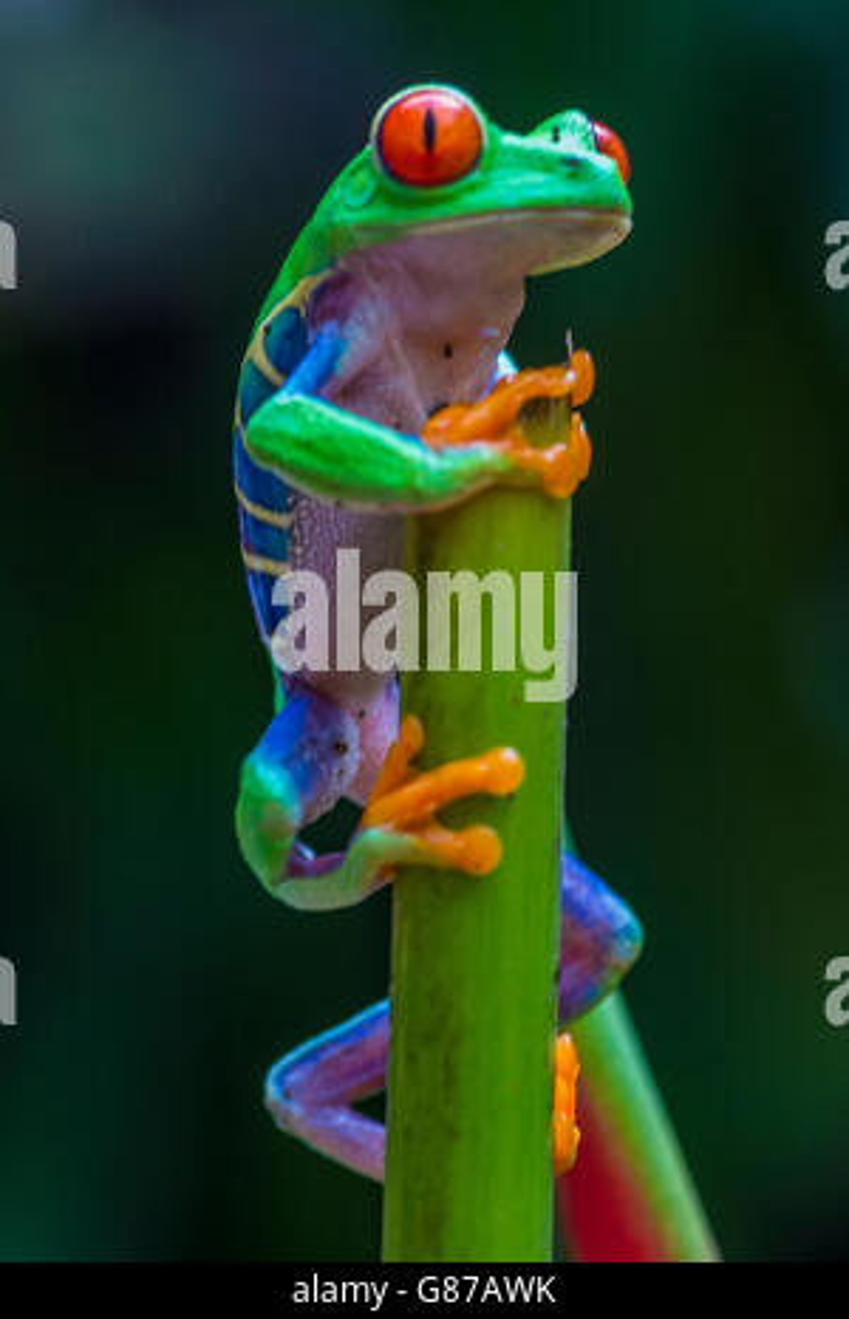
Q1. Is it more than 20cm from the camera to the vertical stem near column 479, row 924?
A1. no

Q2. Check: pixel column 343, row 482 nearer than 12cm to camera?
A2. no

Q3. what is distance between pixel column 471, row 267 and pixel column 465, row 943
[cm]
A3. about 5cm

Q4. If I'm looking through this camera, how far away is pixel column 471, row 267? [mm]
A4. about 171mm

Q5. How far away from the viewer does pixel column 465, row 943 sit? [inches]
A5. about 5in

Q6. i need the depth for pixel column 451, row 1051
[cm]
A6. about 14cm

